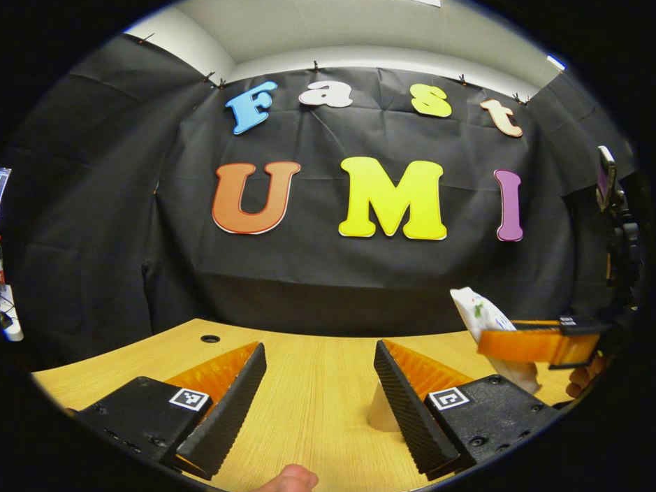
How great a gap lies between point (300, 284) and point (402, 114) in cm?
81.9

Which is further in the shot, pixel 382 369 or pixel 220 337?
pixel 220 337

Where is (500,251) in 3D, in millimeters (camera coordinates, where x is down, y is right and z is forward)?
(17, 607, 615)

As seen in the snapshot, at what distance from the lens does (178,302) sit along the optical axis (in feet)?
1.999

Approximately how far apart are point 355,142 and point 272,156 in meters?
0.292

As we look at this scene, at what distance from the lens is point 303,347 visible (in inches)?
18.68

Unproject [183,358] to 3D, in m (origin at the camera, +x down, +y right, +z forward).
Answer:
(0.247, -0.284, 0.317)

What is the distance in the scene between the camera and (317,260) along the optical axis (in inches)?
24.80

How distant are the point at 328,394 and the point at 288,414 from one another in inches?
3.27

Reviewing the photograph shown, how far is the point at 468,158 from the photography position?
26.68 inches

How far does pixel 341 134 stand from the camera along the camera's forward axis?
2.311ft

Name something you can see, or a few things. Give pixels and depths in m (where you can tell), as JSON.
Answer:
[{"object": "beige cup", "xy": [381, 415], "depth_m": 0.192}, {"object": "table", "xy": [306, 394], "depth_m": 0.281}, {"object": "toothpaste tube", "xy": [485, 316]}]

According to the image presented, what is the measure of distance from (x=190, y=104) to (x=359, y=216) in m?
0.915

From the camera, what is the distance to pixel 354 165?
682mm

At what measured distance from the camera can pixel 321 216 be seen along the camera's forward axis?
659 millimetres

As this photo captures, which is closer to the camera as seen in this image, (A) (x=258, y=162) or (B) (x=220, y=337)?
(B) (x=220, y=337)

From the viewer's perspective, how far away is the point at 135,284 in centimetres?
50.3

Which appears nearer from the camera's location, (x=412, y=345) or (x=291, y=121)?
(x=412, y=345)
